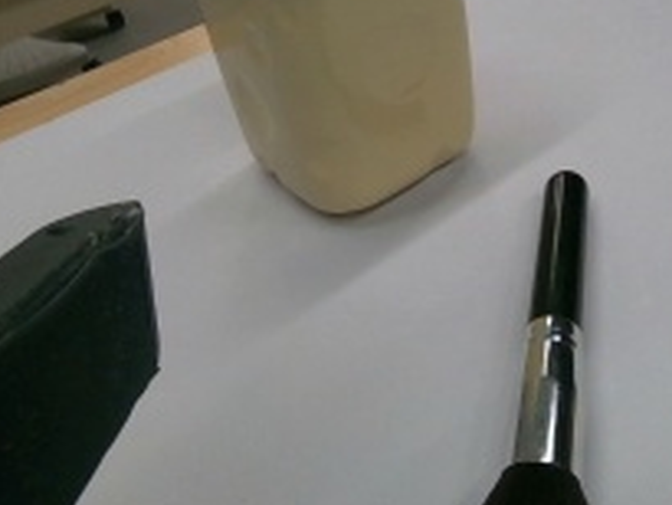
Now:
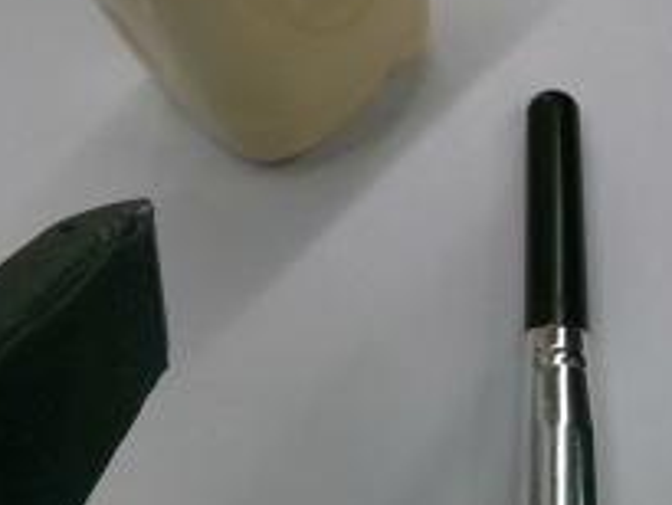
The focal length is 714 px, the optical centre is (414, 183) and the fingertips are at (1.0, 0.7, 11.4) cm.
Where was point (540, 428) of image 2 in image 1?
[530, 384]
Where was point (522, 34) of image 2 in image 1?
[550, 145]
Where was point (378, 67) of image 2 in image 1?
[429, 147]
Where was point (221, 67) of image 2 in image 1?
[312, 116]
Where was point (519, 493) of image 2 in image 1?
[508, 439]
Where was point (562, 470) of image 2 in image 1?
[544, 410]
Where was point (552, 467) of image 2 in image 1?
[535, 406]
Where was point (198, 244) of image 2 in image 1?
[267, 272]
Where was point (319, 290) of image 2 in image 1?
[361, 306]
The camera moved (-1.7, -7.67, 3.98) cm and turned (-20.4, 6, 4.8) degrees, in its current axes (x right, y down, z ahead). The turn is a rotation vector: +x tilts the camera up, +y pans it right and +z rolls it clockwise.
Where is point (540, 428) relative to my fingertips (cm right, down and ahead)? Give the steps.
Same point in image 1: (530, 384)
Lens distortion: small
Corrected for the turn = (530, 384) rotated by (20.4, -6, -4.8) degrees = (456, 117)
Shift in y = 117 - 428 = -311 px
Pixels from centre = 117 - 183 = -66 px
Depth = (focal length * move down - pixels from centre * move ahead) / shift = (714 * (-7.67) - (-66) * 3.98) / (-311) = (-5476.38 - (-262.68)) / (-311) = -5213.7 / (-311) = 16.8 cm
Right of the camera = (x - centre x) * depth / focal length = (540 - 414) * 16.8 / 714 = 3.0 cm
Down from the camera = (y - centre y) * depth / focal length = (428 - 183) * 16.8 / 714 = 5.8 cm
Offset = (right, down, depth) - fingertips = (3.0, 5.8, 16.8) - (1.0, 0.7, 11.4) = (2.0, 5.1, 5.4) cm
Between the fingers? no
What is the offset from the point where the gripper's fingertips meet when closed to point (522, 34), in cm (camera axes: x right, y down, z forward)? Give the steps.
Same point in image 1: (550, 145)
Lens distortion: small
Corrected for the turn = (550, 145) rotated by (20.4, -6, -4.8) degrees = (467, -133)
Shift in y = -133 - 34 = -167 px
Pixels from centre = -133 - 183 = -316 px
Depth = (focal length * move down - pixels from centre * move ahead) / shift = (714 * (-7.67) - (-316) * 3.98) / (-167) = (-5476.38 - (-1257.68)) / (-167) = -4218.7 / (-167) = 25.3 cm
Right of the camera = (x - centre x) * depth / focal length = (522 - 414) * 25.3 / 714 = 3.8 cm
Down from the camera = (y - centre y) * depth / focal length = (34 - 183) * 25.3 / 714 = -5.3 cm
Offset = (right, down, depth) - fingertips = (3.8, -5.3, 25.3) - (1.0, 0.7, 11.4) = (2.8, -6.0, 13.9) cm
Between the fingers? no
